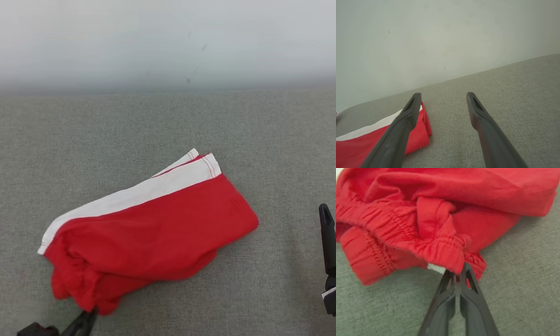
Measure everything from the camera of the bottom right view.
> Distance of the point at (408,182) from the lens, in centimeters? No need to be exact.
11 cm
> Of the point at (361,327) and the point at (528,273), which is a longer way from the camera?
The point at (528,273)
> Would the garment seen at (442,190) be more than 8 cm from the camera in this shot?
Yes
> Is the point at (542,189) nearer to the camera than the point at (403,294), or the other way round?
The point at (403,294)
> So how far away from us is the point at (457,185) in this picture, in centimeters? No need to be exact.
11 cm
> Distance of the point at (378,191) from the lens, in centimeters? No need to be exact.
11 cm
